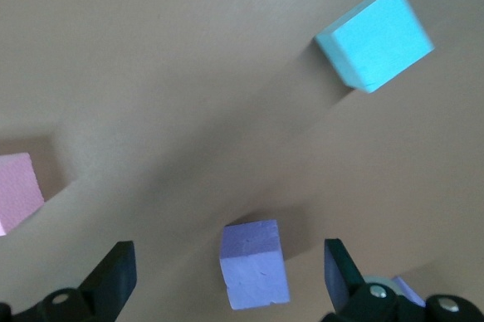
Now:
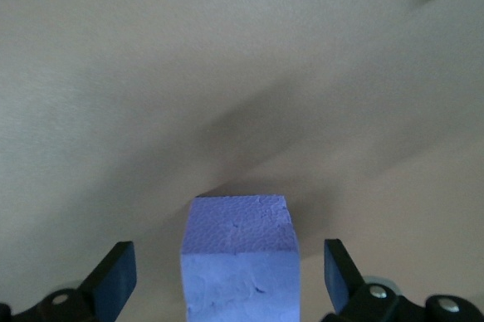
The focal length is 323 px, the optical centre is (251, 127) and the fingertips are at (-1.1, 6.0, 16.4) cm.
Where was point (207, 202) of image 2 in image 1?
[232, 229]
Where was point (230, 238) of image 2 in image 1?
[244, 248]
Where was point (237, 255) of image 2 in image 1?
[248, 256]
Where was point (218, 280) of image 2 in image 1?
[241, 270]
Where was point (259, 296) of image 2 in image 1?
[263, 277]
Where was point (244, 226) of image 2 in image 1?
[252, 240]
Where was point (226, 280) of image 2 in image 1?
[244, 270]
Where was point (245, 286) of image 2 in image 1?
[255, 272]
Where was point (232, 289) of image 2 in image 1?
[248, 274]
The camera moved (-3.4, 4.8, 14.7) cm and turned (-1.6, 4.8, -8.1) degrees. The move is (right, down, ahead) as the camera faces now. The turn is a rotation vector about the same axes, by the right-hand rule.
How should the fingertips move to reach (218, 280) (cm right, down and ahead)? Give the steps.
Match in image 1: (241, 270)
Lens distortion: small
With the camera's turn undone = (241, 270) rotated by (1.6, -4.8, 8.1) degrees = (195, 256)
Disparity in y = 256 - 280 = -24 px
Pixels from centre = 256 - 127 = 129 px
Depth = (focal length · move down - pixels from centre · move ahead) / disparity = (323 · 4.8 - 129 · 14.7) / (-24) = (1550.4 - 1896.3) / (-24) = -345.9 / (-24) = 14.4 cm
Right of the camera = (x - centre x) · depth / focal length = (218 - 251) · 14.4 / 323 = -1.5 cm
Down from the camera = (y - centre y) · depth / focal length = (280 - 127) · 14.4 / 323 = 6.8 cm
From the fingertips = (right, down, depth) - fingertips = (-1.5, 6.8, 14.4) - (-1.1, 6.0, 16.4) = (-0.4, 0.8, -2.0) cm
If I closed now, would that point be between the fingertips? yes
